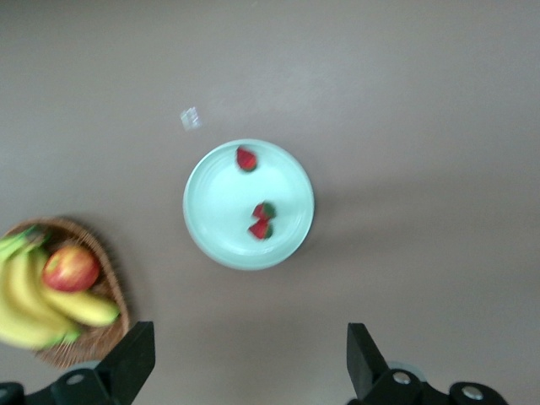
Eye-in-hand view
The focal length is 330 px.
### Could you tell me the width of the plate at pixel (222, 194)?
7.8 in

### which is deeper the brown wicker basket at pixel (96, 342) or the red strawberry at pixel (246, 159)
the brown wicker basket

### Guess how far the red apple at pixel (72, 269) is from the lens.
19.5 in

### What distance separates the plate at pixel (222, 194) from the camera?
20.2 in

